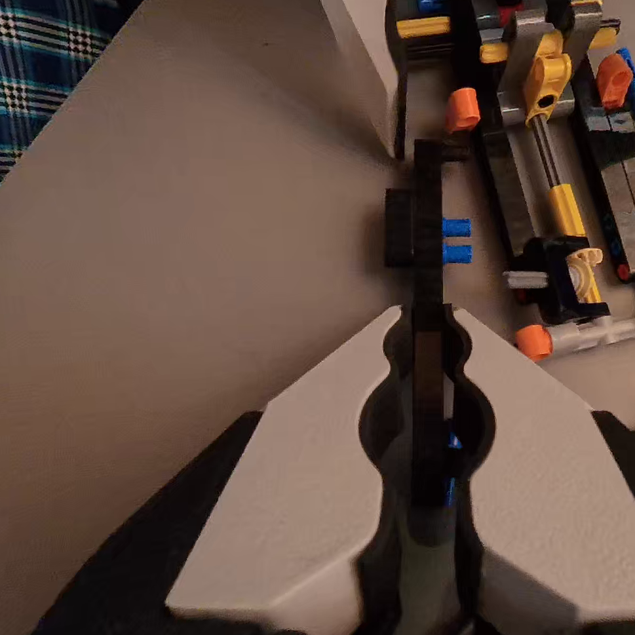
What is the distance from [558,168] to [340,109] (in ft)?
0.229

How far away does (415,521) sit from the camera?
13.6 cm

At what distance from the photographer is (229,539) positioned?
7.3 centimetres

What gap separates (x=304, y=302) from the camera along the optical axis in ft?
0.519

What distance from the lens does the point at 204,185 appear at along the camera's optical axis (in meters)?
0.172

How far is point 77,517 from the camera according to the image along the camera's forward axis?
15.2 centimetres

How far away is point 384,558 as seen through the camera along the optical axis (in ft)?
0.224

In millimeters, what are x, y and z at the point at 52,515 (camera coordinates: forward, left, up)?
(154, 67, -53)

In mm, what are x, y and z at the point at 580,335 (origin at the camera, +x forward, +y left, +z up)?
(133, -72, -5)

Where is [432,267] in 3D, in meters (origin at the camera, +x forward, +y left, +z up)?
(0.140, -0.032, 0.013)

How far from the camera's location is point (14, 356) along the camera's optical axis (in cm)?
16.7

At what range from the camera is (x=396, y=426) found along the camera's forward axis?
4.13 inches

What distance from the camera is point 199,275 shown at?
165mm
